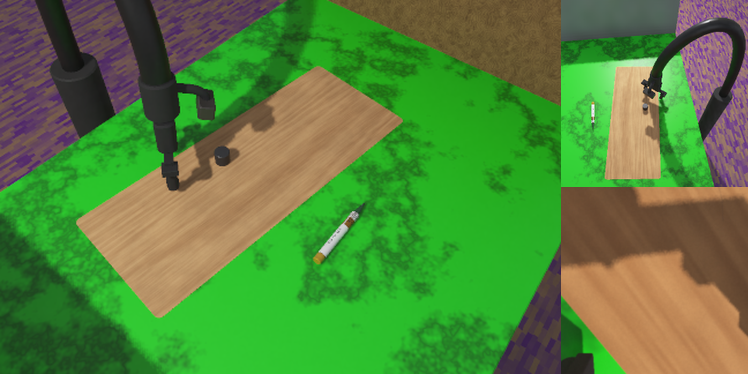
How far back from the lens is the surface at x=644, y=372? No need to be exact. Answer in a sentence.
In this image, the depth of the surface at x=644, y=372 is roughly 5 in.

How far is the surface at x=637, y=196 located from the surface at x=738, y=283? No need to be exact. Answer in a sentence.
The direct distance between the surface at x=637, y=196 and the surface at x=738, y=283 works out to 2 in.

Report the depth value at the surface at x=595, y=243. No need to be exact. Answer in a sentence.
The surface at x=595, y=243 has a depth from the camera of 4 in.

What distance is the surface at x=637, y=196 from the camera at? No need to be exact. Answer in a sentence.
The distance from the camera to the surface at x=637, y=196 is 4 in.

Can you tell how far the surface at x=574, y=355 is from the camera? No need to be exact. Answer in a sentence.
The camera sees the surface at x=574, y=355 at a depth of 5 in.

